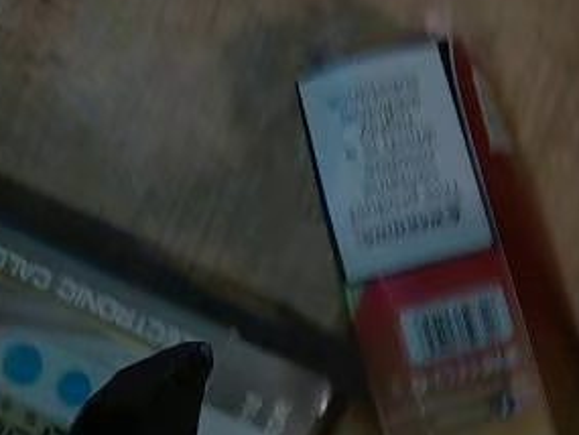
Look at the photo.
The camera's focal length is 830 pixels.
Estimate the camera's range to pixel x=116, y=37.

7.4 in

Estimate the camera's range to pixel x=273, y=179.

7.0 in

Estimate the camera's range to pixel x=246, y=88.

7.2 in

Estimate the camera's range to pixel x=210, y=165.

7.1 in

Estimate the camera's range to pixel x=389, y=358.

5.7 in

